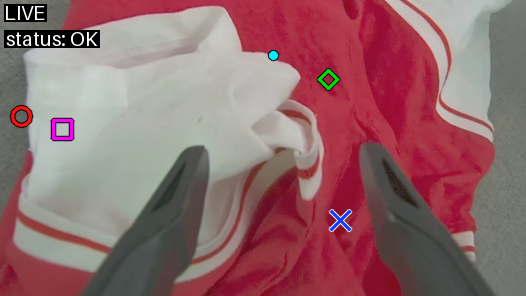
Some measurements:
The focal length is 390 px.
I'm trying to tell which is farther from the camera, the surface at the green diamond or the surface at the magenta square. The surface at the green diamond
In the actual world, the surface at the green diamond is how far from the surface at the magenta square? 108 mm
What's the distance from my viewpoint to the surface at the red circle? 182 mm
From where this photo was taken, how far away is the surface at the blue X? 173 mm
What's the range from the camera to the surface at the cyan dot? 171 mm
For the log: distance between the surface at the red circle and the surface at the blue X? 152 mm
